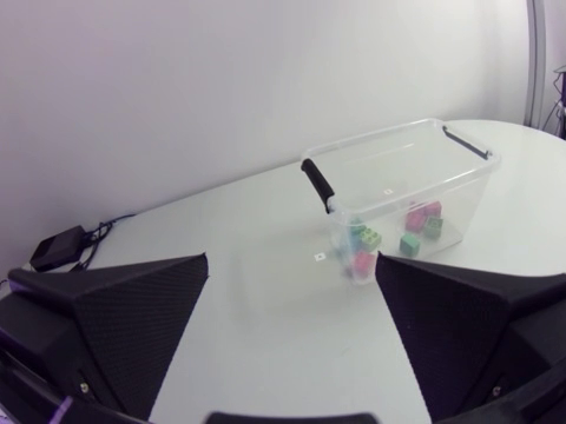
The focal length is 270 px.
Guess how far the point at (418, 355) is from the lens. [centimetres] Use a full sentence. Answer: The estimated depth of the point at (418, 355) from the camera is 7.0 centimetres.
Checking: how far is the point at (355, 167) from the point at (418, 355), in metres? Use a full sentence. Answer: The point at (355, 167) and the point at (418, 355) are 0.407 metres apart.
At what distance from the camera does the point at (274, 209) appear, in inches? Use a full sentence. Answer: The point at (274, 209) sits 24.6 inches from the camera.
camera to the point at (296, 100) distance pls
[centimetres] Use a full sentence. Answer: Along the camera's viewing axis, the point at (296, 100) is 68.3 centimetres out.
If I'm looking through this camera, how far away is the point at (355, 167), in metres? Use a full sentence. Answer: The distance between the lens and the point at (355, 167) is 0.449 metres.
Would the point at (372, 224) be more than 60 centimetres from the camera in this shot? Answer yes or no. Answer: No
